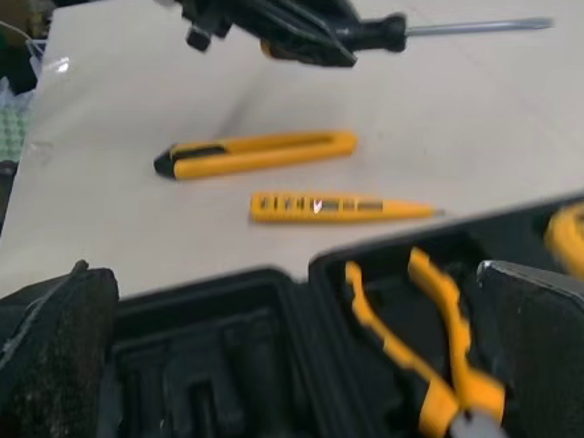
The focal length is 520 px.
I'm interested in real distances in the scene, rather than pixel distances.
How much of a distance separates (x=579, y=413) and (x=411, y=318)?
0.584ft

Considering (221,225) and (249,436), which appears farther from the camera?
(221,225)

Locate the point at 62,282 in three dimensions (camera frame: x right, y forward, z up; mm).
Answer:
(-36, 79, -10)

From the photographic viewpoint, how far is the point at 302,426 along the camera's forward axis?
0.690ft

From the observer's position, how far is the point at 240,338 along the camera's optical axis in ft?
0.81

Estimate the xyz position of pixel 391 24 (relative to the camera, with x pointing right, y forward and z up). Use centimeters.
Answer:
(5.3, 28.7, 10.5)

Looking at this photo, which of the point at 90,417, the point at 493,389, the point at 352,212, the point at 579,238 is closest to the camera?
the point at 90,417

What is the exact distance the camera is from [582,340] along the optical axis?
70 mm

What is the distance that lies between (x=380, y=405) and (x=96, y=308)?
15.5cm

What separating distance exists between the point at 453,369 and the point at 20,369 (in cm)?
19.4

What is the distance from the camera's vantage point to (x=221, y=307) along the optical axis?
0.844 feet

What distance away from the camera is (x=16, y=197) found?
0.39m

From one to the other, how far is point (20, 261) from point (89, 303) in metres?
0.29

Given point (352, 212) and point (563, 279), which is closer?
point (563, 279)

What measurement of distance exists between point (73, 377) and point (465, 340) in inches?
7.43

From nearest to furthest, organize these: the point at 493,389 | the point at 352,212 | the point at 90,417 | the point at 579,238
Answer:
the point at 90,417 → the point at 493,389 → the point at 579,238 → the point at 352,212

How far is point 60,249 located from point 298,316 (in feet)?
0.60

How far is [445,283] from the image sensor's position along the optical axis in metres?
0.25

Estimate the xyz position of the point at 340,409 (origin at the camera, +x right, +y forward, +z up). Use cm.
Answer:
(2.0, 20.9, -7.8)

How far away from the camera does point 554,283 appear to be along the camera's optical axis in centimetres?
8.1

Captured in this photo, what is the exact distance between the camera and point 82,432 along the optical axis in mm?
74

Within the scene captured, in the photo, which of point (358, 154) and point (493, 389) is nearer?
point (493, 389)

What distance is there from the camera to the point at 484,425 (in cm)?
19.7
